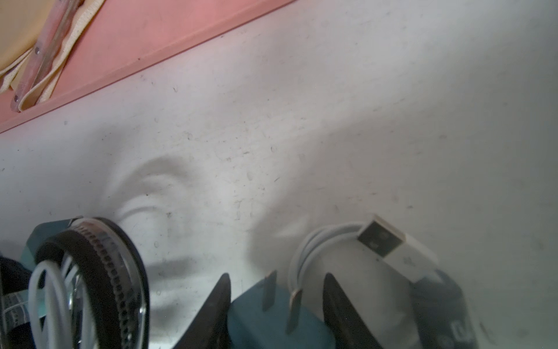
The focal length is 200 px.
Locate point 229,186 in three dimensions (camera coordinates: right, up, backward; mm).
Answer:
(-28, -8, -117)

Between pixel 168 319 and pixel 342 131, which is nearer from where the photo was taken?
pixel 342 131

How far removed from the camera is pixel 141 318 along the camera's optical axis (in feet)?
0.261

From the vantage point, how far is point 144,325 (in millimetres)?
81

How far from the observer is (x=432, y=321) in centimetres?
7.3

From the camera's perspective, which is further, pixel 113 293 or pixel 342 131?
pixel 342 131

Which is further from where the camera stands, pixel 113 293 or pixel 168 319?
pixel 168 319

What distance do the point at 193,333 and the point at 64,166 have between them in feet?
0.621

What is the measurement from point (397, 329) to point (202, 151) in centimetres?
13.4

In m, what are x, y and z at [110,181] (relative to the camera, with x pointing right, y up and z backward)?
(-0.125, -0.006, -0.147)

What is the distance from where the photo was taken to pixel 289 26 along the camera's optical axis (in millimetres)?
110

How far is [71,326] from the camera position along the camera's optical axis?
0.230 ft

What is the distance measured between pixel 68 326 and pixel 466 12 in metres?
0.198

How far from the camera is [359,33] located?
9.9cm

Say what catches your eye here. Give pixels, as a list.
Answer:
- coiled white cable [304, 254]

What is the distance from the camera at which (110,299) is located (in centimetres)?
7.2

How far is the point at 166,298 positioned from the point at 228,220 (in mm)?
67

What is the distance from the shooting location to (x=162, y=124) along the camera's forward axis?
0.439 ft
